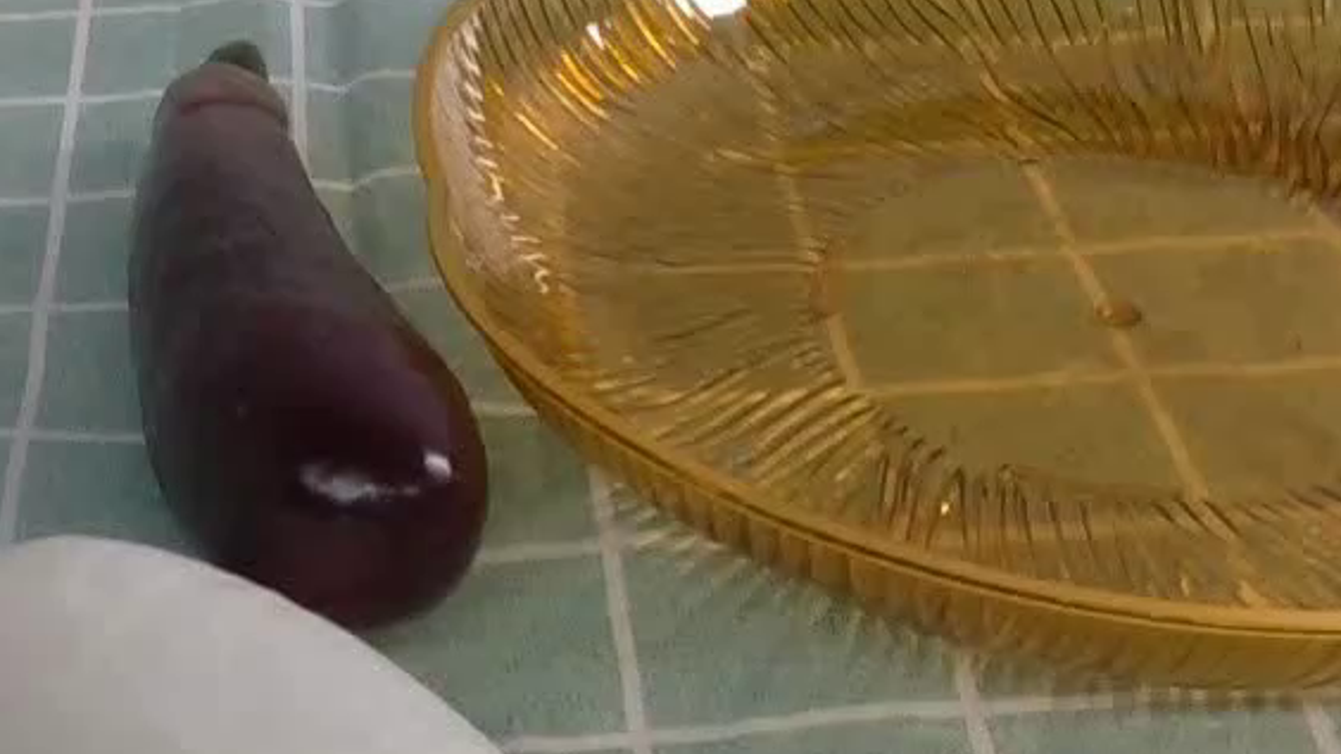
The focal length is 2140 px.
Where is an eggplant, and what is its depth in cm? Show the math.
Pixel: (293, 379)
Opposite edges: (146, 437), (383, 292)
Apparent size = sqrt((383 - 146)^2 + (437 - 292)^2) = 278 px
Physical size: about 4.3 cm
Depth = focal length * physical size / apparent size = 2140 * 4.3 / 278 = 33.1 cm
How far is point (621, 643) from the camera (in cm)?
32.3
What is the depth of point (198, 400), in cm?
30.8
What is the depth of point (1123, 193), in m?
0.412
